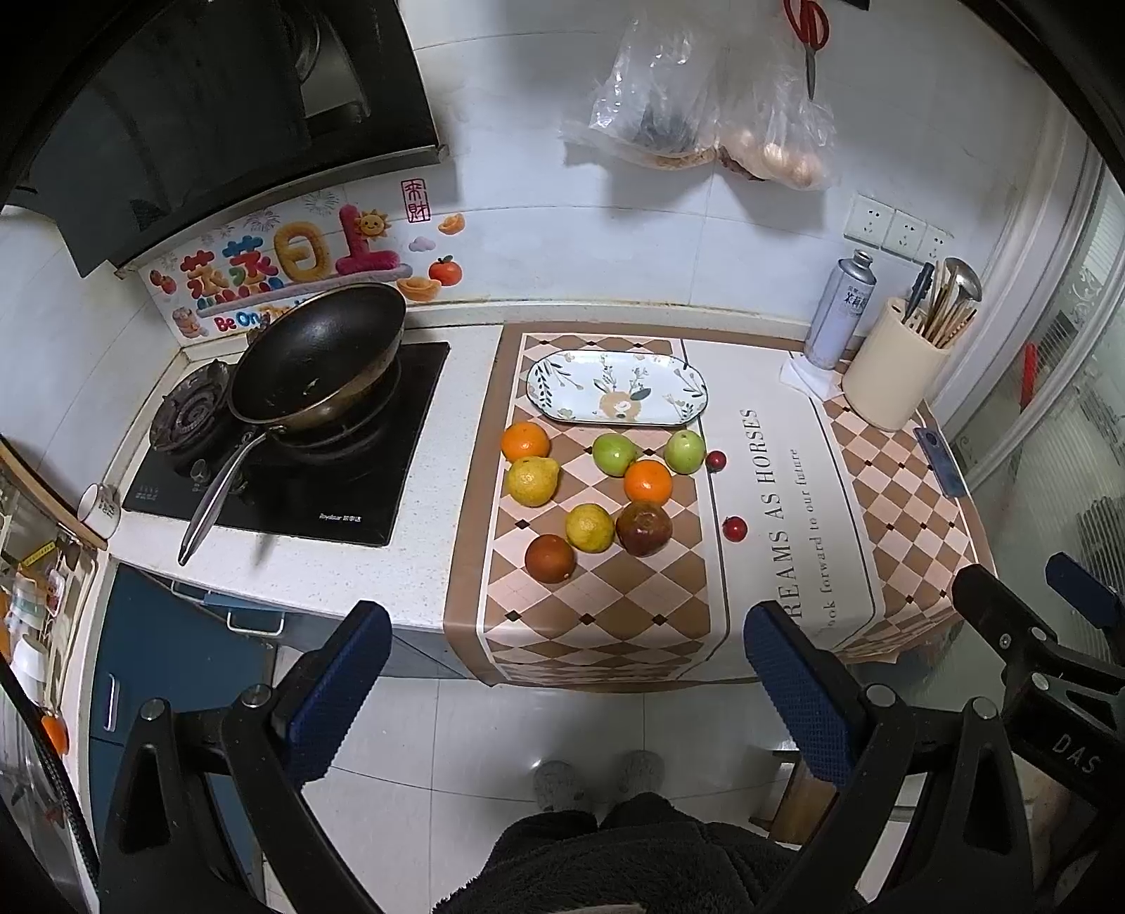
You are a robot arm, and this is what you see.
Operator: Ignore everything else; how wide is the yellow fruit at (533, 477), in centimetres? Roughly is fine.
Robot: Best guess: 6 centimetres.
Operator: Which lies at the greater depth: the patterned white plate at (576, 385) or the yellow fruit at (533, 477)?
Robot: The patterned white plate.
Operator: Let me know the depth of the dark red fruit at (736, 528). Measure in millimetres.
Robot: It's 500 millimetres away.
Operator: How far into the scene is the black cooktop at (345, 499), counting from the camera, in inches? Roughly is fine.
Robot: It's 21 inches away.
